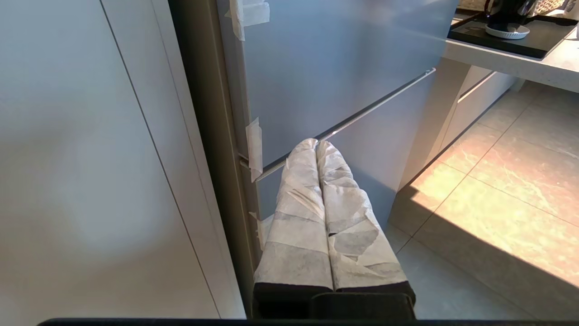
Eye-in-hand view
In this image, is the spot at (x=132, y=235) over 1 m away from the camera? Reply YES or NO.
NO.
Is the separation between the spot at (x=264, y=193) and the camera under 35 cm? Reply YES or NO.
NO.
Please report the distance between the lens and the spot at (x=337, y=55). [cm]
43.6 cm.
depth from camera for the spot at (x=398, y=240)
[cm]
Looks like 125.7 cm.
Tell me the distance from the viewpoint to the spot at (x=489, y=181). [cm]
Estimated at 151.3 cm.
